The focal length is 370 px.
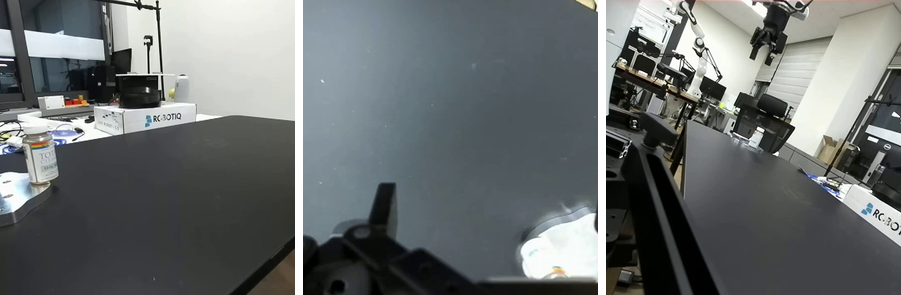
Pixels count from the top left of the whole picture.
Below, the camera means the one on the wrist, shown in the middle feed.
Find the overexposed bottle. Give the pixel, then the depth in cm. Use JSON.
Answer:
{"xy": [537, 256], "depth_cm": 63.2}

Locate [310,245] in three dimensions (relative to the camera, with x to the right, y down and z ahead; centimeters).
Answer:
(-4.0, 2.8, 10.5)

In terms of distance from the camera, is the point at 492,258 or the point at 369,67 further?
the point at 492,258

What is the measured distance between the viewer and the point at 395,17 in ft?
1.463

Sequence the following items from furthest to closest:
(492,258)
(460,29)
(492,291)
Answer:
(492,258) > (460,29) > (492,291)

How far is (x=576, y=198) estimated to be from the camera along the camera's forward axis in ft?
2.016

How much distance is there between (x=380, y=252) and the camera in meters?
0.104

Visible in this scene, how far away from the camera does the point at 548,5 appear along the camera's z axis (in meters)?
0.471

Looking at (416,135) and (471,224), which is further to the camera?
(471,224)

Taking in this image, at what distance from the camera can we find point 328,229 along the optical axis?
562mm

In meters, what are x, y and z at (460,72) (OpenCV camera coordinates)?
(0.012, -0.098, 0.489)

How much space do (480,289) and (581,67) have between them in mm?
483

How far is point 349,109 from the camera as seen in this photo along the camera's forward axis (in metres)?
0.485

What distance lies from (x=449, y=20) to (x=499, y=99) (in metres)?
0.126

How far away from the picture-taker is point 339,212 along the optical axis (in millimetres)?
551

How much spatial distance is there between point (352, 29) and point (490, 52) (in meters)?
0.173

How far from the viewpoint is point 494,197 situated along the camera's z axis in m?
0.585

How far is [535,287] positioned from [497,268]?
1.947 feet
